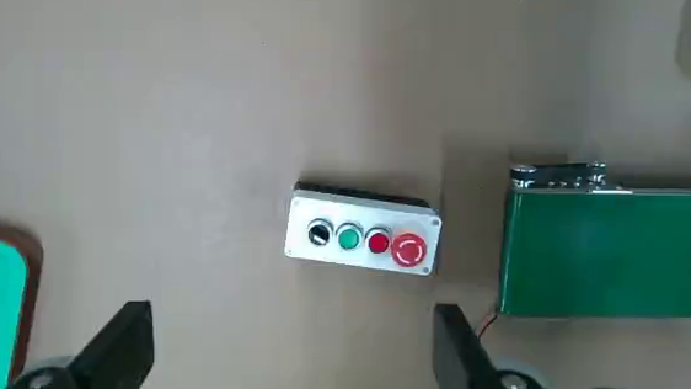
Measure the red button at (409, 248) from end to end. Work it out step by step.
Physical size ≈ 3.8 cm
Endpoints: (396, 262), (420, 238)
Size in pixels = √((420 - 396)² + (262 - 238)²) = 34 px
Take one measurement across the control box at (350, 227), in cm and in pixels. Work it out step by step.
Physical size ≈ 16.9 cm
Endpoints: (289, 219), (438, 239)
Size in pixels = √((438 - 289)² + (239 - 219)²) = 150 px
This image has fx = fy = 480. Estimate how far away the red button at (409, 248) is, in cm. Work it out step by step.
Distance = focal length × physical size / size in pixels = 480 × 3.8 / 34 = 53.6 cm
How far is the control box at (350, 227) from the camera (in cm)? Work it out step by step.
Distance = focal length × physical size / size in pixels = 480 × 16.9 / 150 = 54.1 cm
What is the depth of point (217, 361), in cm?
63.8
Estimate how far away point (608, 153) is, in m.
0.59
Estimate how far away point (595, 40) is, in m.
0.56
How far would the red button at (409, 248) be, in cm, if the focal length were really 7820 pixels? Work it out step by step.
Distance = focal length × physical size / size in pixels = 7820 × 3.8 / 34 = 874.0 cm
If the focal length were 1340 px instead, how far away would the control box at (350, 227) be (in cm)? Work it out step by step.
Distance = focal length × physical size / size in pixels = 1340 × 16.9 / 150 = 151.0 cm
